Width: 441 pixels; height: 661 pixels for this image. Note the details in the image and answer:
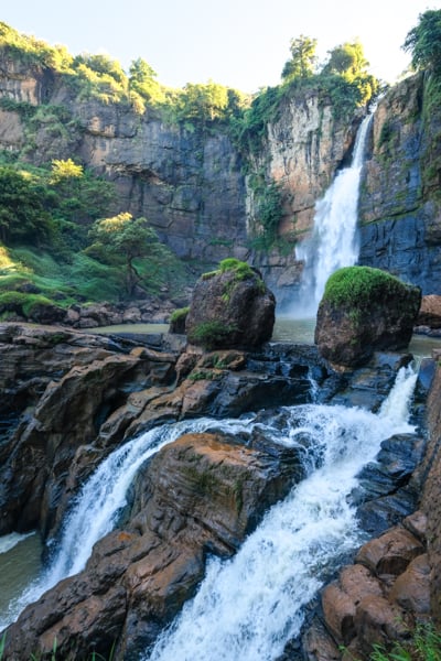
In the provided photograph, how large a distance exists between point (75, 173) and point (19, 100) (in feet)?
41.2

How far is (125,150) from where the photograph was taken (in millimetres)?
36125

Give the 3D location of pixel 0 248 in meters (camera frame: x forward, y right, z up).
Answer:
(21.86, -12.79, 4.78)

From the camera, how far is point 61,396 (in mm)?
9883

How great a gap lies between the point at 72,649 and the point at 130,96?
141ft

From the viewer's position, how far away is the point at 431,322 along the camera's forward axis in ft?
46.1

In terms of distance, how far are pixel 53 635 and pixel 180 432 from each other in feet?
12.6

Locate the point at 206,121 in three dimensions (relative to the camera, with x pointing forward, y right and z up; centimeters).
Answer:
(3847, -141, 2139)

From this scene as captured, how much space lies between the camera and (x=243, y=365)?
32.7 feet

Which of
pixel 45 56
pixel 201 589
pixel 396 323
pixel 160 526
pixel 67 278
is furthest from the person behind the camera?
pixel 45 56

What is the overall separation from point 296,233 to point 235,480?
95.3 ft

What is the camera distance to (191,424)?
323 inches

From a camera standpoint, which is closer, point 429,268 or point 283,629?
point 283,629

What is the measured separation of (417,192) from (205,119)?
25332 millimetres

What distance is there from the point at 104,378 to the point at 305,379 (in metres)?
5.43

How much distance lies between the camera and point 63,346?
38.5 feet

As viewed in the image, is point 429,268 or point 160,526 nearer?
point 160,526

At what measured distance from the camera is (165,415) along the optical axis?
352 inches

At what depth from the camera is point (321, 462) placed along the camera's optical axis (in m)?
6.39

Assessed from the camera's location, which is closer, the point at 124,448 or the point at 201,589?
the point at 201,589

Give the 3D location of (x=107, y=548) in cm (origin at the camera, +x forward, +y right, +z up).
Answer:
(598, -180, -346)

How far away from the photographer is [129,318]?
2161cm

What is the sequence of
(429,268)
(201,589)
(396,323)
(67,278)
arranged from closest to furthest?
(201,589) < (396,323) < (429,268) < (67,278)
